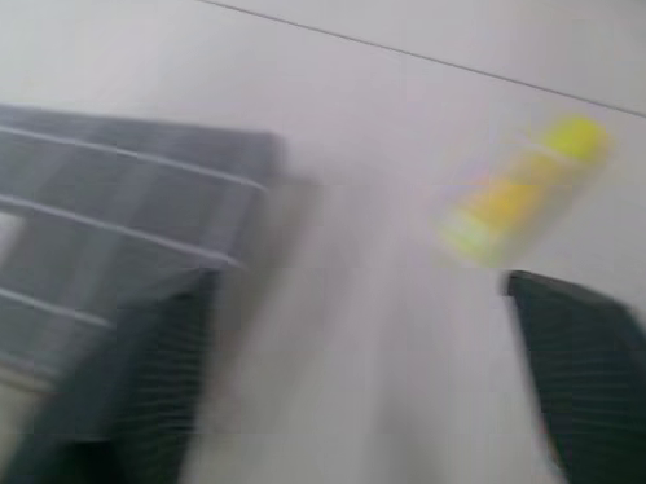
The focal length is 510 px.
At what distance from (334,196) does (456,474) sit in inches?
4.86

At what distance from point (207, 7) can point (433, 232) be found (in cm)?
25.0

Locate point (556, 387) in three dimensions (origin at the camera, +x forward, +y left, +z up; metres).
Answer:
(0.085, -0.039, -0.024)

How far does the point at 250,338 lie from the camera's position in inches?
7.24

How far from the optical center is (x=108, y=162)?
20.4cm

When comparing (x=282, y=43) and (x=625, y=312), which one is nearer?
(x=625, y=312)

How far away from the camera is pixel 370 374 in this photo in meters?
0.179

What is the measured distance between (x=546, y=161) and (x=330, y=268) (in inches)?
4.70

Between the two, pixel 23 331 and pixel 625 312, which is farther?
pixel 23 331

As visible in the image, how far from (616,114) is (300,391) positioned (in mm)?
246

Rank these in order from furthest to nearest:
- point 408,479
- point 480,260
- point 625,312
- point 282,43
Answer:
1. point 282,43
2. point 480,260
3. point 408,479
4. point 625,312

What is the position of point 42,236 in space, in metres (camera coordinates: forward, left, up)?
(0.180, 0.100, 0.002)

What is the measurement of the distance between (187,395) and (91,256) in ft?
0.376

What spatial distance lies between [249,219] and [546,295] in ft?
0.415

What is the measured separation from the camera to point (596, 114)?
29.1cm

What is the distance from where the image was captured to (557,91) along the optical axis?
0.306 m

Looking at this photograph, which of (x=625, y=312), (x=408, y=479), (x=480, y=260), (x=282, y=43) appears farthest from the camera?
(x=282, y=43)

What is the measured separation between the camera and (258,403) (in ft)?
0.557

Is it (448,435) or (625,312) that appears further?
(448,435)

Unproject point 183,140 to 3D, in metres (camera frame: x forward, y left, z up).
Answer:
(0.216, 0.059, 0.043)

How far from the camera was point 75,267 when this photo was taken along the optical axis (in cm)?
17.4

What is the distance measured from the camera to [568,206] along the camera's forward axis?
23.4 cm

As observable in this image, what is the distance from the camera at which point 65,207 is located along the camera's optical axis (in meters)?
0.188
